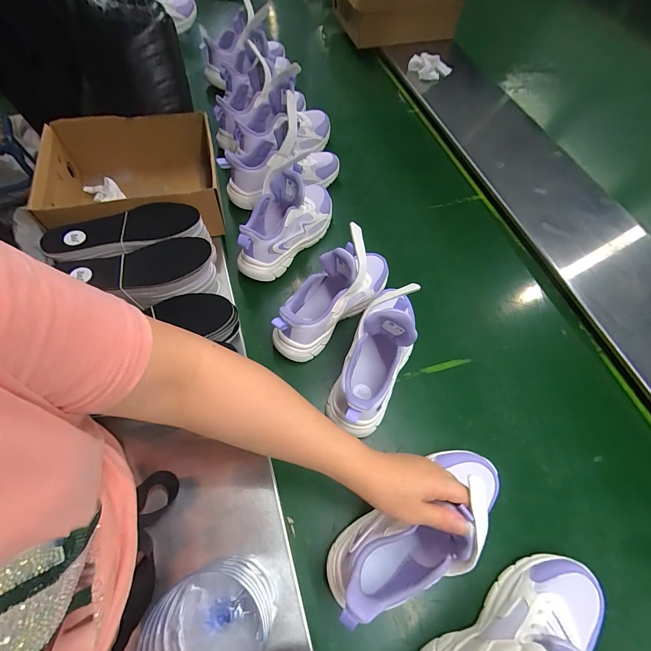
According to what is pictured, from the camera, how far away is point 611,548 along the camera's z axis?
412 millimetres

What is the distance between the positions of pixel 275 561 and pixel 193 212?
0.47 m

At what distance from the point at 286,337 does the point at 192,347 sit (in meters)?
0.22

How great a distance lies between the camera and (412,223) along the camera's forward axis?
0.65 metres

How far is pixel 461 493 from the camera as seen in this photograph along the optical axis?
0.30 metres

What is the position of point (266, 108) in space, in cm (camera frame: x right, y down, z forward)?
(-11.8, -43.5, 65.2)

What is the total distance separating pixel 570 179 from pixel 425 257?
0.38 m

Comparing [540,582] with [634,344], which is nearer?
[540,582]

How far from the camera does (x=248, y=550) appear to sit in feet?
1.22

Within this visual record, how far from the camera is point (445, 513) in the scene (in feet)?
0.98

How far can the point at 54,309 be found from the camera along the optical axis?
0.583 ft

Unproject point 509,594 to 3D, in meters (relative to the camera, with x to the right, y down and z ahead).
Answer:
(0.202, 0.295, 0.357)

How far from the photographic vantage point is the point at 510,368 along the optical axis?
1.698ft

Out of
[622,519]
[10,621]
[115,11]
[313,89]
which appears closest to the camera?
[10,621]

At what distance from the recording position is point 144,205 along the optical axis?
0.49 metres

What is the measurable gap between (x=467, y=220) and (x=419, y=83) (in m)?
0.45

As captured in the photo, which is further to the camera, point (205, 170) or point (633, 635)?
point (205, 170)

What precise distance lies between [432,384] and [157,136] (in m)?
0.65

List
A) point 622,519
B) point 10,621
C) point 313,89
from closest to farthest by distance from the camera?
point 10,621, point 622,519, point 313,89

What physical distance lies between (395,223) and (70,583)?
2.086 feet

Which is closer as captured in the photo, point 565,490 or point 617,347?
point 565,490

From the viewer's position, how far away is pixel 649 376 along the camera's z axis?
1.690 feet

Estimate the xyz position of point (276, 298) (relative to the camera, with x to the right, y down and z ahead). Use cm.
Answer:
(-8.3, -4.6, 55.4)
